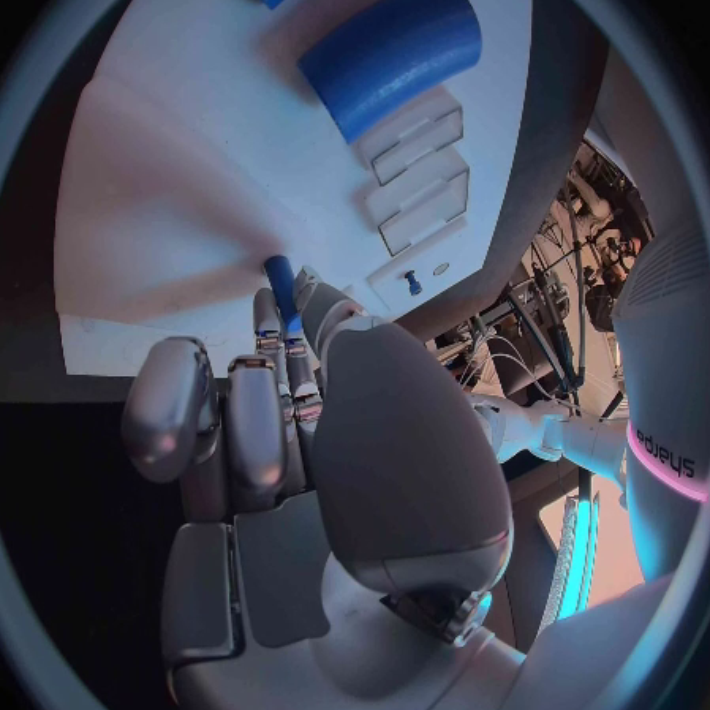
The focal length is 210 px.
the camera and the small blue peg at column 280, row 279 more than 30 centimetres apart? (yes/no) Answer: No
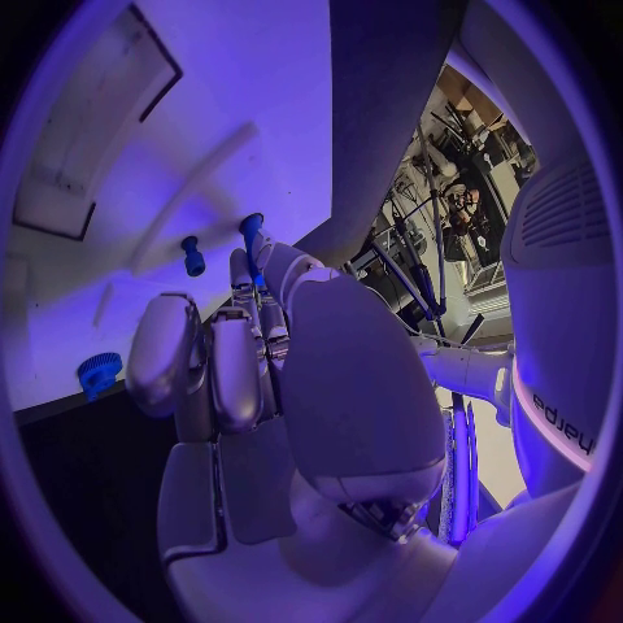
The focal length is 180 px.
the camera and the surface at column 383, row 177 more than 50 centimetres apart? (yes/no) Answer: No
